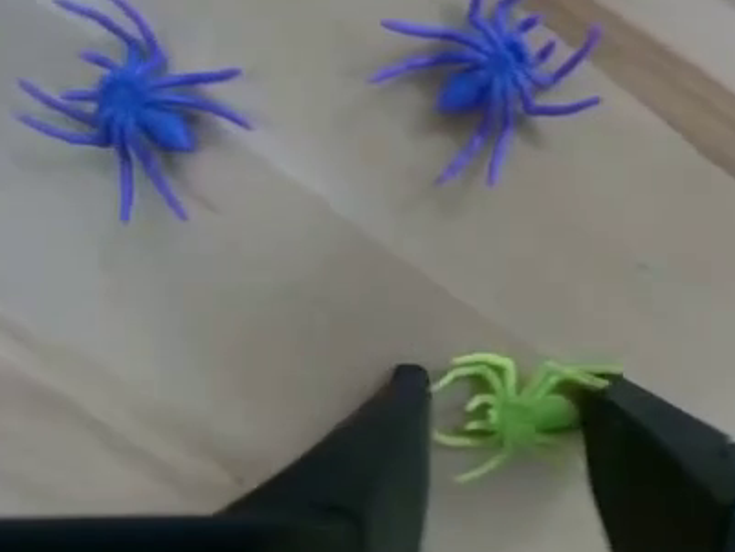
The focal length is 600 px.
* **the spot at (176, 263) depth value:** 10.8 centimeters
* **the spot at (495, 490) camera depth:** 11.0 centimeters
* **the spot at (567, 430) to the spot at (85, 114) straight line:** 9.8 centimeters
* **the spot at (250, 441) range from camera:** 11.4 centimeters
* **the spot at (195, 187)–the spot at (495, 490) distance:** 7.7 centimeters
* **the spot at (581, 66) z distance from camera:** 9.0 centimeters
